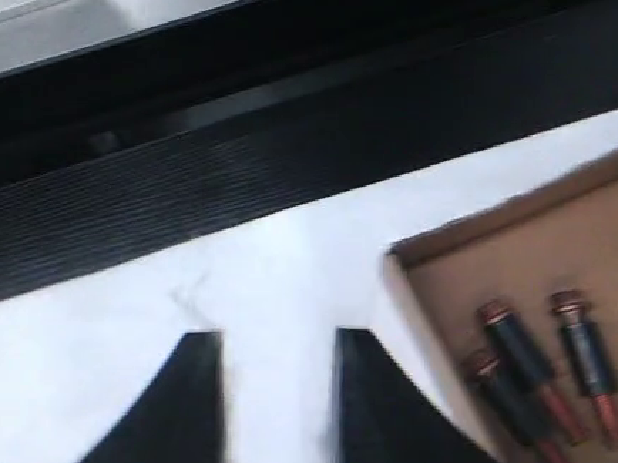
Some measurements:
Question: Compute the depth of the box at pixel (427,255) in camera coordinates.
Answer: 334 millimeters

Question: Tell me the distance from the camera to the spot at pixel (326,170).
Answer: 346 millimeters

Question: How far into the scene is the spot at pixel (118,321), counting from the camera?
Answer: 330 millimeters

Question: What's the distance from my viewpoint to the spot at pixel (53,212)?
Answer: 337 millimeters

